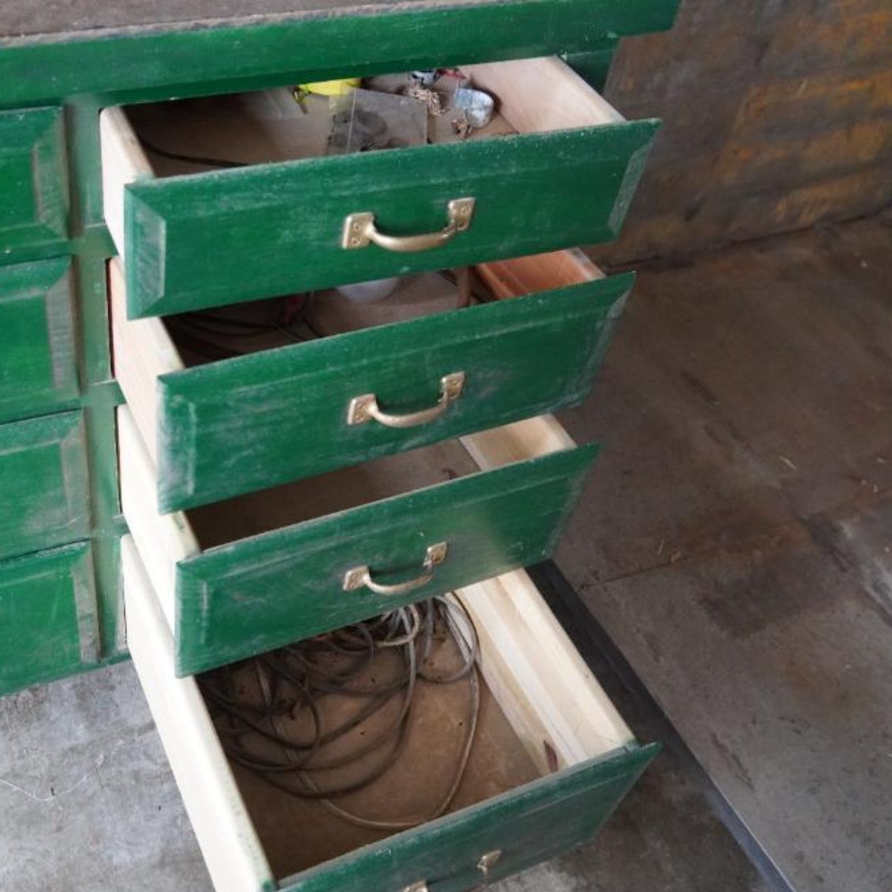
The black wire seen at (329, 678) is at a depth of 1.44 m.
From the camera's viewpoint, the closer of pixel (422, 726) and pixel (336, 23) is pixel (336, 23).
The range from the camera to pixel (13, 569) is 1.32 m.
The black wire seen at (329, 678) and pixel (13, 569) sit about 0.33 m from each other.
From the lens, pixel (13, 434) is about 1.21 m away.
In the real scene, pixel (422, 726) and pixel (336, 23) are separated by 0.68 m, point to point.
